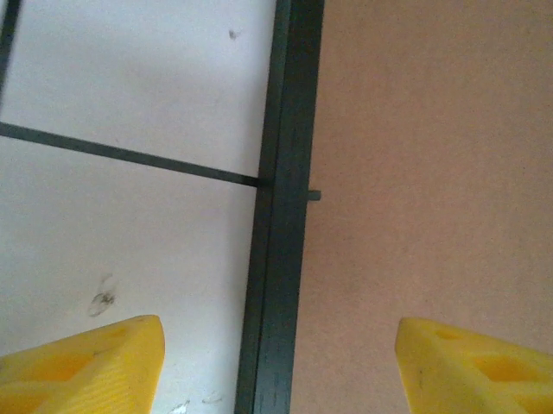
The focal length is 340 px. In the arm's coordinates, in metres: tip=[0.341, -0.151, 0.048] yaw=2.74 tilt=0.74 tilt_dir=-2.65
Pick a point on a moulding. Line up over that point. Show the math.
Moulding: at (281, 260)
Going straight down, the gripper lands at: (228, 308)
Gap right in the picture: about 0.017 m
Gap up in the picture: about 0.018 m
Picture right, in the arm's axes = (cos(yaw), sin(yaw)) = (cos(2.74), sin(2.74)) = (-0.920, 0.391)
Picture up, in the arm's axes = (-sin(yaw), cos(yaw)) = (-0.391, -0.920)
Move = gap right * picture right + gap up * picture up = 0.017 * (-0.920, 0.391) + 0.018 * (-0.391, -0.920) = (-0.023, -0.010) m
Goal = tip + move = (0.341, -0.151) + (-0.023, -0.010) = (0.318, -0.161) m
Length of the move = sqrt((-0.023)^2 + (-0.010)^2) = 0.025 m
Already lined up (within 0.02 m)? 0.025 >= 0.02, so no
